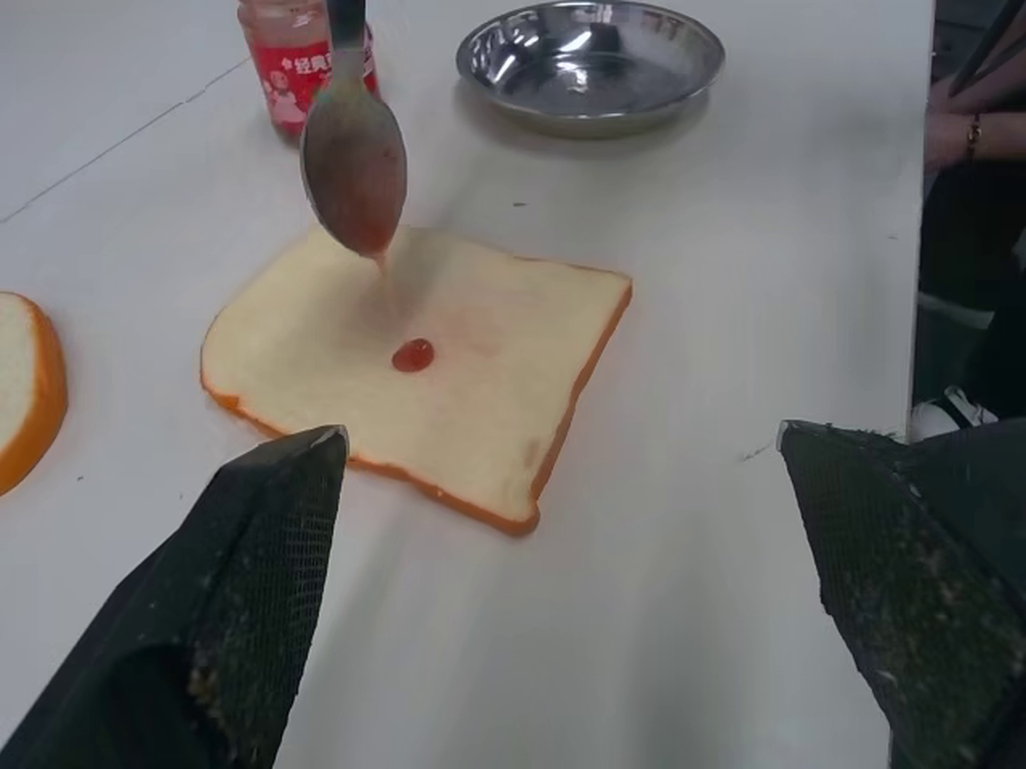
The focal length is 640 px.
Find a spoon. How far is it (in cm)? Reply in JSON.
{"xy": [356, 152], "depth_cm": 17.6}
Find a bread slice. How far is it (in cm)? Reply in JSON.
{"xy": [427, 369], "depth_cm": 22.7}
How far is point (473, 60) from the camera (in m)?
0.352
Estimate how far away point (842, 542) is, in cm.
8.4
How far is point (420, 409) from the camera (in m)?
0.215
